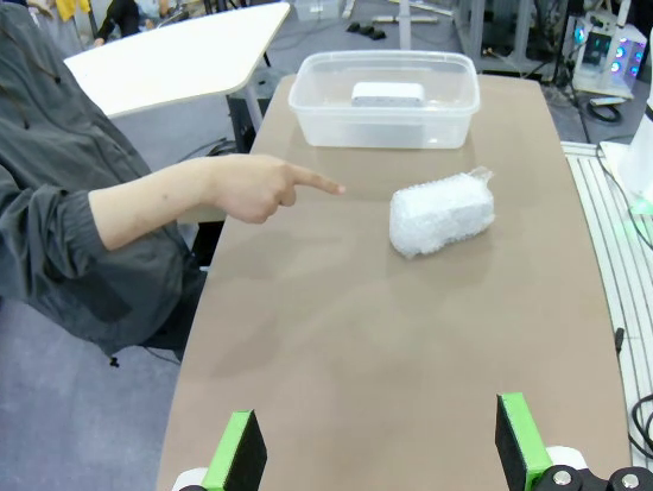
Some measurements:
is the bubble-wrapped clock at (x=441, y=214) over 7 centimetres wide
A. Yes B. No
A. Yes
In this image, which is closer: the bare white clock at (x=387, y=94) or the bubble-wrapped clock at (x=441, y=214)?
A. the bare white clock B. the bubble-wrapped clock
B. the bubble-wrapped clock
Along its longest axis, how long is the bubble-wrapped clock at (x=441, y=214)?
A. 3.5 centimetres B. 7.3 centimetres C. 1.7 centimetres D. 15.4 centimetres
D. 15.4 centimetres
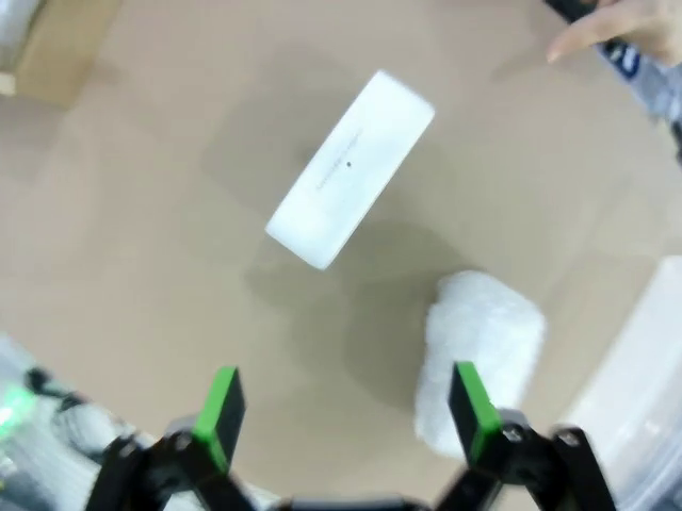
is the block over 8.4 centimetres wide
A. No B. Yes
A. No
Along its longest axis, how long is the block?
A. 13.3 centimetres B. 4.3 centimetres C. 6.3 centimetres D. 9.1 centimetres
A. 13.3 centimetres
